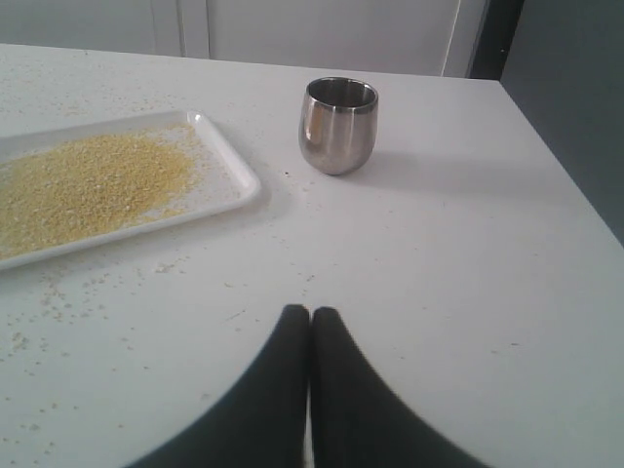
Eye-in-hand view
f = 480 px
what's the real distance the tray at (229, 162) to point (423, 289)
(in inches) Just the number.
9.0
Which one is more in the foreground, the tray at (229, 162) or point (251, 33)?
tray at (229, 162)
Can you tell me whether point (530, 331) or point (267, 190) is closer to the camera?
point (530, 331)
